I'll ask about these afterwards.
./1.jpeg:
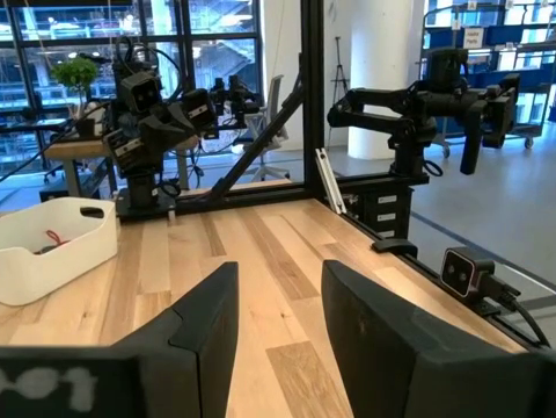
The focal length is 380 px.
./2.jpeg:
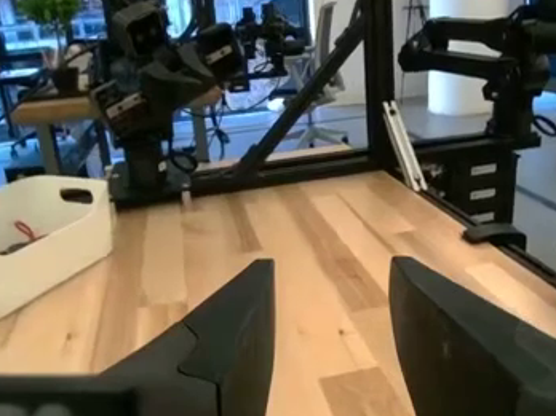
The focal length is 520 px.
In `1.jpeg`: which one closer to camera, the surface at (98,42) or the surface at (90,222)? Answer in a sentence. The surface at (90,222) is closer to the camera.
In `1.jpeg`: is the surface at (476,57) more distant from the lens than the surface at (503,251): Yep.
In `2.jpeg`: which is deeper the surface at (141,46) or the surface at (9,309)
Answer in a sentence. The farther one is the surface at (141,46).
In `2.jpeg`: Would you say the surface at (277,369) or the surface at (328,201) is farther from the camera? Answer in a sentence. I think the surface at (328,201).
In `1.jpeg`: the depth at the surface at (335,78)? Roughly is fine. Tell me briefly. Around 16 ft.
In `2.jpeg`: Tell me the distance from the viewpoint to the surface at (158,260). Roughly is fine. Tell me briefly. 2 ft from the camera.
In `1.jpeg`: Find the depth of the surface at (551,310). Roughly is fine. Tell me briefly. Close to 6 ft.
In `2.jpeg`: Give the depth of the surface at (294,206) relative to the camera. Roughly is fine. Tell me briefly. Roughly 2 ft from the viewpoint.
